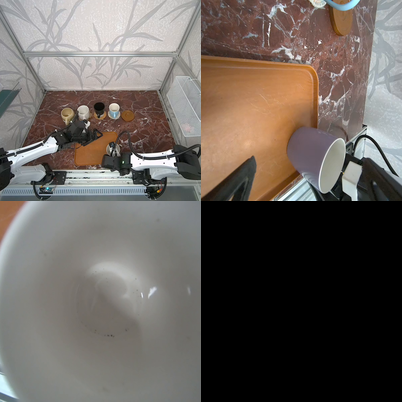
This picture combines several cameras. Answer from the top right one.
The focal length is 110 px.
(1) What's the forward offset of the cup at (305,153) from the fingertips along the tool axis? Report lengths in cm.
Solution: 7.3 centimetres.
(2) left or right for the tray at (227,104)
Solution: Left.
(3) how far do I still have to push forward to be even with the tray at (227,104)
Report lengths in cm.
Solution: 6.5 centimetres.
